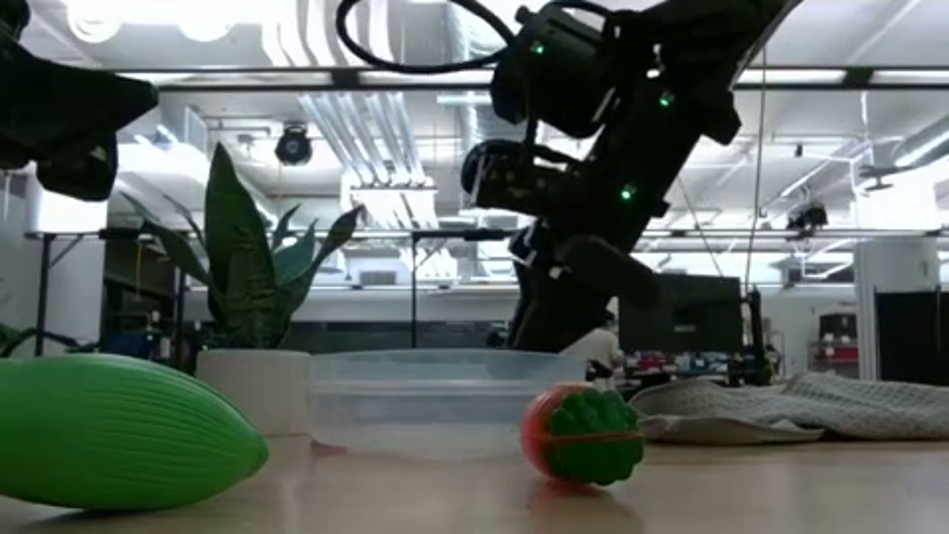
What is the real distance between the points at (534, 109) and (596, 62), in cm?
4.8
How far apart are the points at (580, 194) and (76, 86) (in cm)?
29.3
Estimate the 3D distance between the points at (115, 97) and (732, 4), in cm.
35.8
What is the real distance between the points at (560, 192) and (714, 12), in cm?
13.5
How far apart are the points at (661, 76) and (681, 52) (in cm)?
4.5
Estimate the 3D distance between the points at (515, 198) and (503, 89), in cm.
8.4
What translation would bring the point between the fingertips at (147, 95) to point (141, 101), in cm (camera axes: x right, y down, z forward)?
-0.1, 0.5, -0.5
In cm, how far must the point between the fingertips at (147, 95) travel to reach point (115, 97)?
1.7
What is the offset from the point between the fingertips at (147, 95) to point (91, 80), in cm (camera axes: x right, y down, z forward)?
-2.5, -0.5, -1.2
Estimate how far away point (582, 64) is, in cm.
39.6
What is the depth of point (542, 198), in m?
0.389
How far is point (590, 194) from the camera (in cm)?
39.4
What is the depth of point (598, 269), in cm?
32.9
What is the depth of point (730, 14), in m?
0.376
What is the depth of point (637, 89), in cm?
39.4
